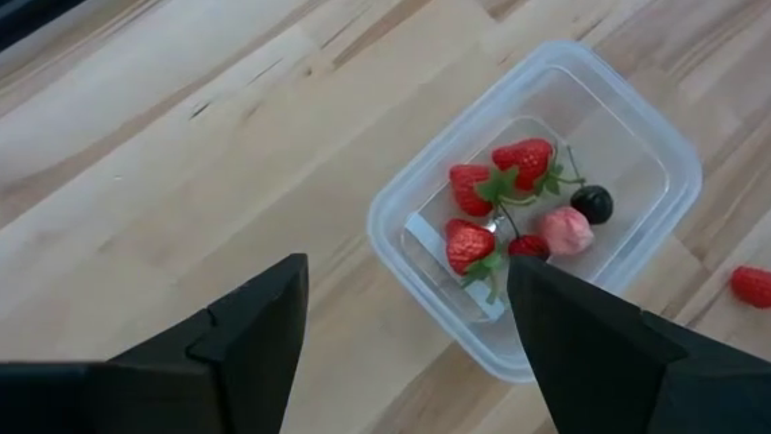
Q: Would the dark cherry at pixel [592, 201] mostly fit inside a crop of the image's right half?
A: Yes.
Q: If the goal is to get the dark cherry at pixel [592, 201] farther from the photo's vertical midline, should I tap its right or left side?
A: Left.
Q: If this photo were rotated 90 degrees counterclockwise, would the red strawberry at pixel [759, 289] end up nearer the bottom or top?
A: Top.
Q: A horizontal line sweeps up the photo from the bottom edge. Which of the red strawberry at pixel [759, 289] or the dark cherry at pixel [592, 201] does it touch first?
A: The red strawberry.
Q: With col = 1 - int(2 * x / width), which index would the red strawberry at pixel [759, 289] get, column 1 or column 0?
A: Column 0.
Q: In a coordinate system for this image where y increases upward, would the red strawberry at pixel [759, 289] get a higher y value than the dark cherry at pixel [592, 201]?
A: No.
